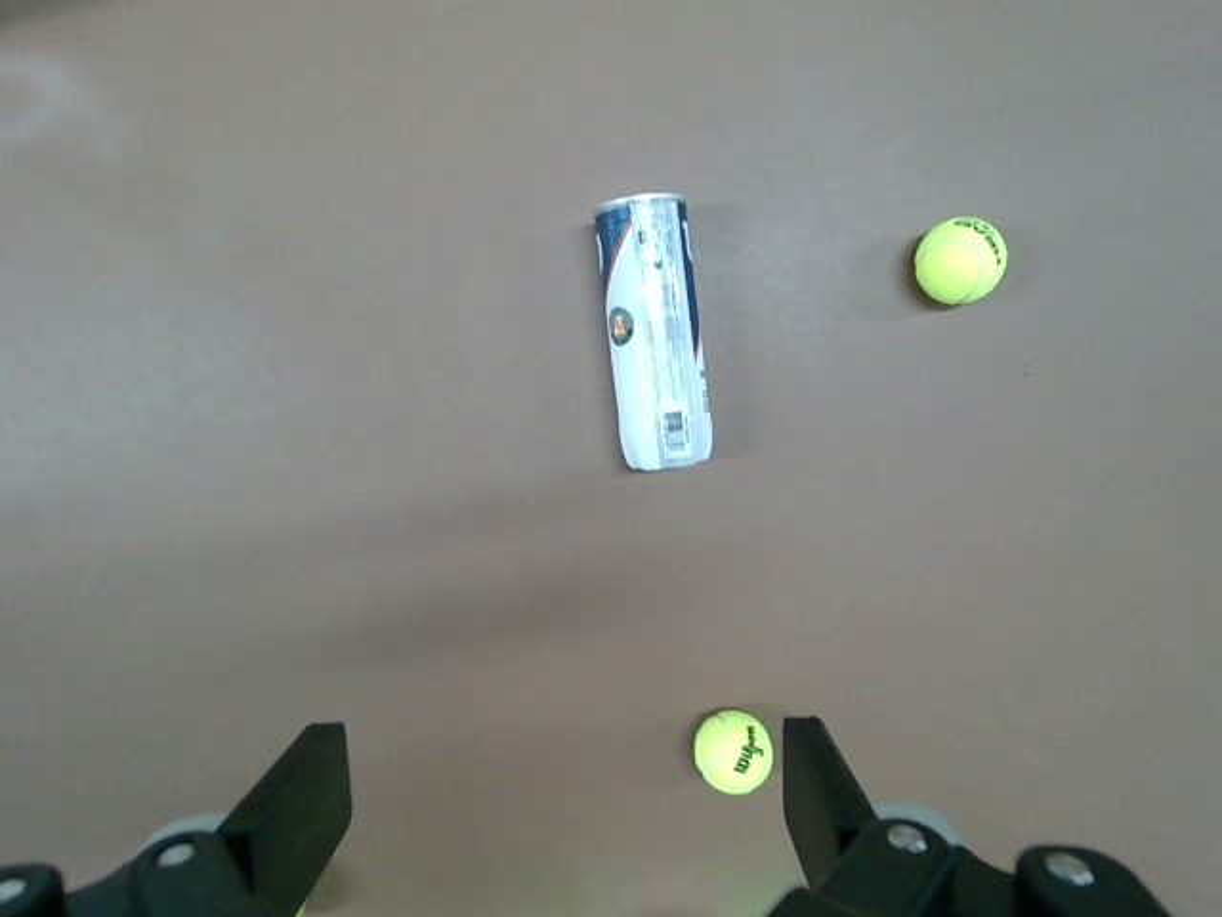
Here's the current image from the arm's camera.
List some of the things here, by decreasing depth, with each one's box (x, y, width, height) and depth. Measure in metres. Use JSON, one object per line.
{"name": "yellow tennis ball", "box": [695, 709, 78, 86], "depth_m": 0.624}
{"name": "yellow tennis ball", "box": [915, 216, 93, 90], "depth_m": 0.562}
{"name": "white and blue can", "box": [594, 193, 118, 277], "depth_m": 0.561}

